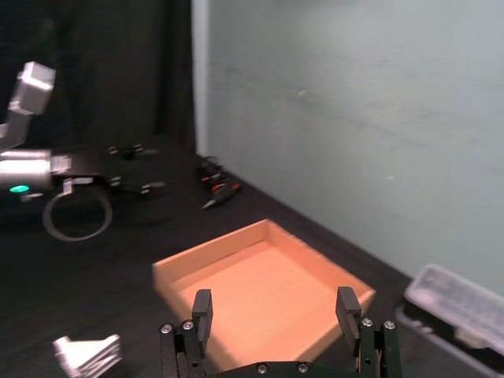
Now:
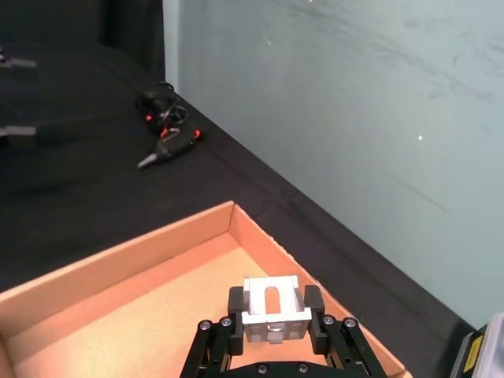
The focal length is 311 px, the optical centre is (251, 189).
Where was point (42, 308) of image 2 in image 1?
[176, 271]
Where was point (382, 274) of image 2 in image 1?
[364, 260]
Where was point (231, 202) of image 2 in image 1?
[267, 219]
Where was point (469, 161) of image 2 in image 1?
[426, 191]
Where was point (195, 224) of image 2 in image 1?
[246, 232]
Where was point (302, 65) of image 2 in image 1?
[302, 136]
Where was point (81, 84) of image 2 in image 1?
[154, 162]
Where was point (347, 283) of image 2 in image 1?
[341, 265]
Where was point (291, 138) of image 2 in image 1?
[299, 189]
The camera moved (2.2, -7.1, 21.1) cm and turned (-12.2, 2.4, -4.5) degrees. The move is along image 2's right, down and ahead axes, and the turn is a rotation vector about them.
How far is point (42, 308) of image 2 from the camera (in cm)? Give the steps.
In image 1: (176, 271)
Lens distortion: small
Corrected for the turn = (176, 271) rotated by (12.2, -2.4, 4.5) degrees = (161, 197)
Parallax in x = 161 − 42 = 119 px
Pixels from centre = 161 − 251 = -90 px
Depth = (focal length × move right − pixels from centre × move ahead) ÷ parallax = (311 × 2.2 − (-90) × 21.1) ÷ 119 = (684.2 − (-1899)) ÷ 119 = 2583.2 ÷ 119 = 21.7 cm
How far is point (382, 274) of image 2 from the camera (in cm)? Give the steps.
In image 1: (364, 260)
Lens distortion: small
Corrected for the turn = (364, 260) rotated by (12.2, -2.4, 4.5) degrees = (343, 200)
Parallax in y = 200 − 274 = -74 px
Pixels from centre = 200 − 189 = 11 px
Depth = (focal length × move down − pixels from centre × move ahead) ÷ parallax = (311 × (-7.1) − 11 × 21.1) ÷ (-74) = (-2208.1 − 232.1) ÷ (-74) = -2440.2 ÷ (-74) = 33.0 cm
